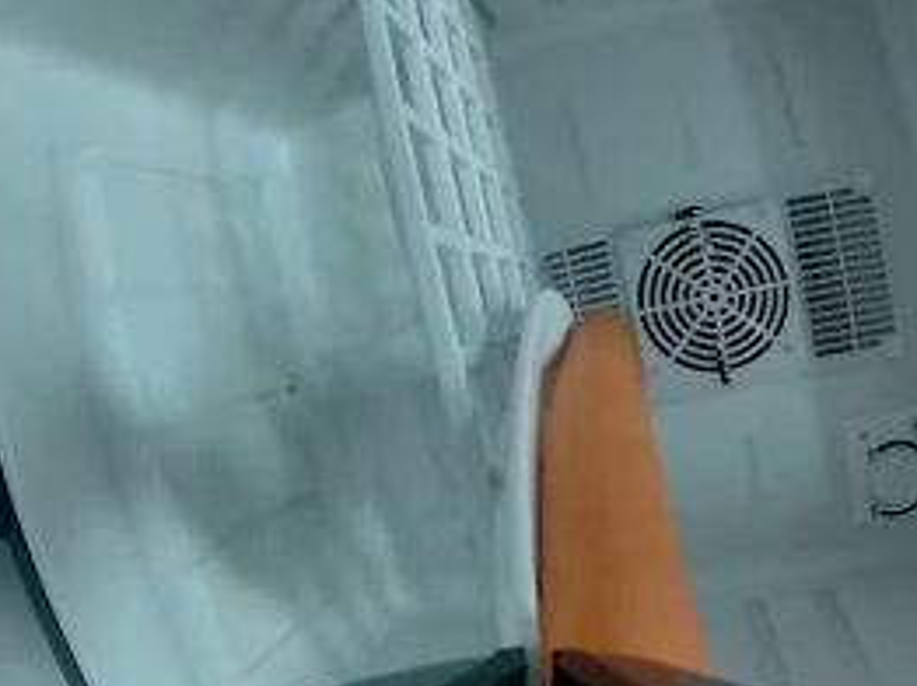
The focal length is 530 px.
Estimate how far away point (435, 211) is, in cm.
15.2
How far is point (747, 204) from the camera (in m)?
0.258
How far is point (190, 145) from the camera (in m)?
0.239
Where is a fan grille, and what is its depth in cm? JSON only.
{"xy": [712, 285], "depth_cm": 26.2}
